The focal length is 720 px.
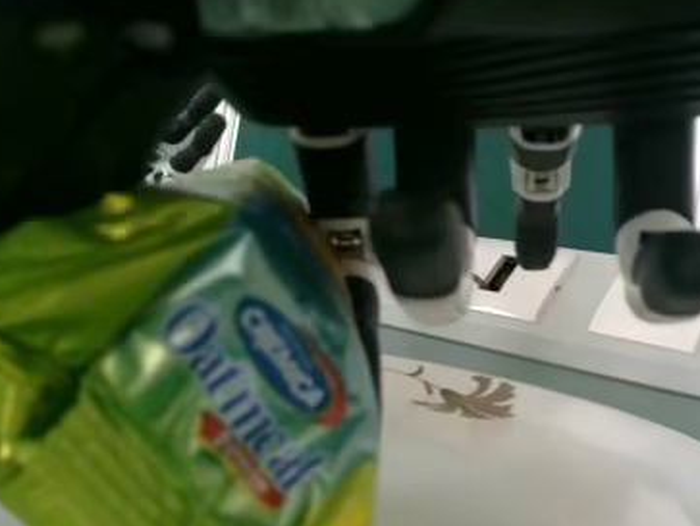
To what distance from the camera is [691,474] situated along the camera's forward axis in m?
0.207

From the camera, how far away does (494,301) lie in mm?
596

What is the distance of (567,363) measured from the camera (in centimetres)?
52.3

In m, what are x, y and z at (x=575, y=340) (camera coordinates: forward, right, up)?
(0.520, 0.167, -0.057)

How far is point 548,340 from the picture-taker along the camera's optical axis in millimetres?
533

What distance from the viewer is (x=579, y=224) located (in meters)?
0.633

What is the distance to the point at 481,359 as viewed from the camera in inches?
21.64

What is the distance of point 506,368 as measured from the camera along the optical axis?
53.1 centimetres

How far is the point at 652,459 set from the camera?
23.0 centimetres

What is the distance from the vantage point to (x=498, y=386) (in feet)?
1.013
